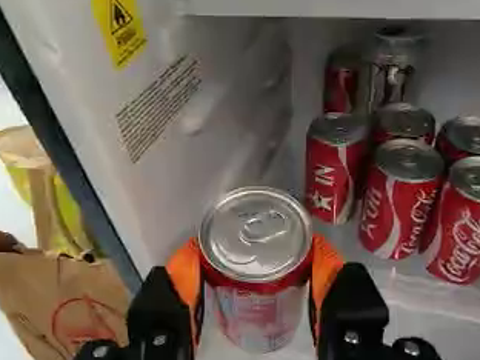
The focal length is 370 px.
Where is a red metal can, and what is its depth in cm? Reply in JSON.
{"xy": [403, 182], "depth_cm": 28.2}
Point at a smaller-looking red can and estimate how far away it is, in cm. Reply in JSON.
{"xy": [336, 136], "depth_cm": 32.1}
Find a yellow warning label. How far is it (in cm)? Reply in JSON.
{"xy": [113, 6], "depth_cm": 15.8}
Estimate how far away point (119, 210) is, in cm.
19.5
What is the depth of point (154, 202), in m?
0.217
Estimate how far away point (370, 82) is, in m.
0.383
